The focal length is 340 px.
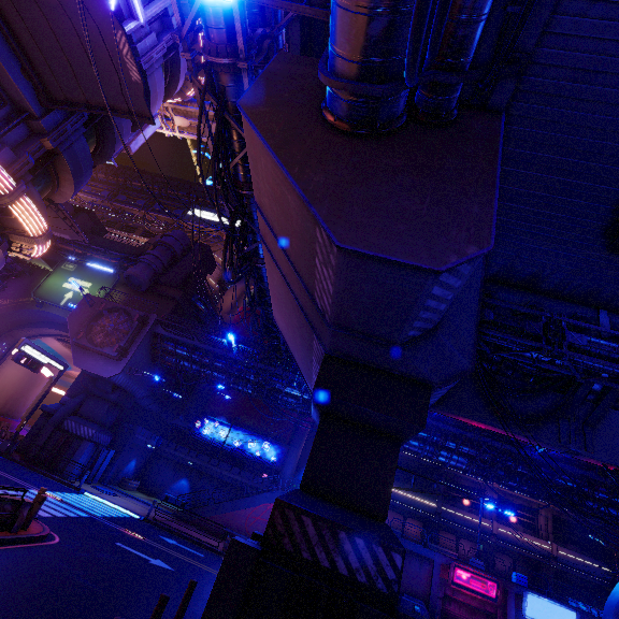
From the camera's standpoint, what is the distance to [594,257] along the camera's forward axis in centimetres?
1055

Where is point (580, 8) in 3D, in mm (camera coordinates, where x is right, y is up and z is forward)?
(4940, 5497, 6397)

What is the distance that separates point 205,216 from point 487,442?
181ft

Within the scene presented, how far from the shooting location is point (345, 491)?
8301 millimetres

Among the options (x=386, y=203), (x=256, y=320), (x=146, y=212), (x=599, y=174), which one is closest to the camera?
(x=386, y=203)

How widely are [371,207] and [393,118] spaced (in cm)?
254

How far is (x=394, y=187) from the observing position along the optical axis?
6.48 meters

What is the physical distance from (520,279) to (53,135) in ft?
57.3

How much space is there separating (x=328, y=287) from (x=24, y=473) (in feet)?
85.5

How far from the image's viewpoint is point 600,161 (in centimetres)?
838

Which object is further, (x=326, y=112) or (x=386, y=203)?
(x=326, y=112)

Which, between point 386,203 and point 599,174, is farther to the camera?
point 599,174

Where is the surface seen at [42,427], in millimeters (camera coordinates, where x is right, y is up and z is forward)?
(-22839, -10053, 28775)

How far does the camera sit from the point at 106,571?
453 inches

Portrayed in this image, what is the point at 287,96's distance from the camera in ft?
26.6

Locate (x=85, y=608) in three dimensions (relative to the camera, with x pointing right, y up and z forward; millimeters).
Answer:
(-5666, -7560, 8552)

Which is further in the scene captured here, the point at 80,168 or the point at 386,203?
the point at 80,168

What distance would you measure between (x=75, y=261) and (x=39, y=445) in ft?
68.6

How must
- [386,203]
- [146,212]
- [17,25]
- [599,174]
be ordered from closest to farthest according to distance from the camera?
[386,203], [599,174], [17,25], [146,212]

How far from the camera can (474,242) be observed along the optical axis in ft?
19.0

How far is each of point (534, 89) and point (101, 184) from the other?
77.0 metres

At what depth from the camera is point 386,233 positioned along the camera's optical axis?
5.88 m

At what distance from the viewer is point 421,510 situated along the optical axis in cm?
3317
